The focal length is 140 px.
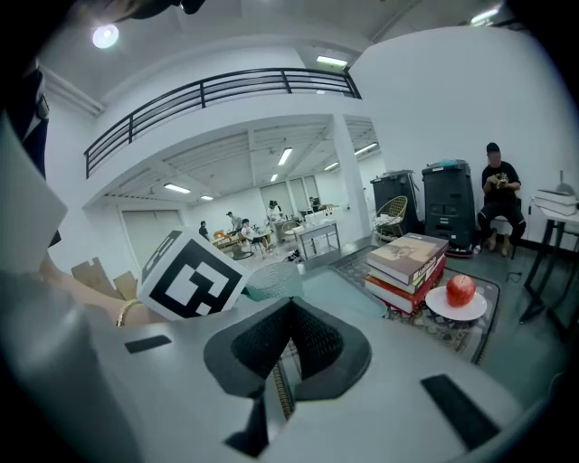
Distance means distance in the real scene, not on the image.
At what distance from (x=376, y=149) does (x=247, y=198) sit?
17.577 ft

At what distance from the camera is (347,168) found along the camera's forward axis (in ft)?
7.195

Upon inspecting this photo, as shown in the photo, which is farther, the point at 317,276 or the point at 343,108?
the point at 343,108

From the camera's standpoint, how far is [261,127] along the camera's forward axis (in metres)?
2.202

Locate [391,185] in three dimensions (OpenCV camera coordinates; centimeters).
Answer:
(145.2, -65.8, 166.5)

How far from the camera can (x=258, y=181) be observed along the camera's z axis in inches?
186.31

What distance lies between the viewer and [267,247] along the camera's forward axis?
13.337 feet

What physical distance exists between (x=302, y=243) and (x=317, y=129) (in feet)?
9.459

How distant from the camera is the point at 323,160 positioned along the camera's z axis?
492.2 cm

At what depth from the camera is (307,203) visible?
518.1 centimetres

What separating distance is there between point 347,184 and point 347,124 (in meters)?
1.997

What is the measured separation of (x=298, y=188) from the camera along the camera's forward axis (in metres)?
5.027

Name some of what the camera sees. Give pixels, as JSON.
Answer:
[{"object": "railed balcony", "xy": [226, 88]}]

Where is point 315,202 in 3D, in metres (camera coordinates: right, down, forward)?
(0.941, -1.116, 5.100)

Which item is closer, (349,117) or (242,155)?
(349,117)

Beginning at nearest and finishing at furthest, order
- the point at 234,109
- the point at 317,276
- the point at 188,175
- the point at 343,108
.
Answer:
1. the point at 317,276
2. the point at 234,109
3. the point at 343,108
4. the point at 188,175

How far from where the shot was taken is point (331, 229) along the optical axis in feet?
7.482

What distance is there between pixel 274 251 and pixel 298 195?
7.819 feet
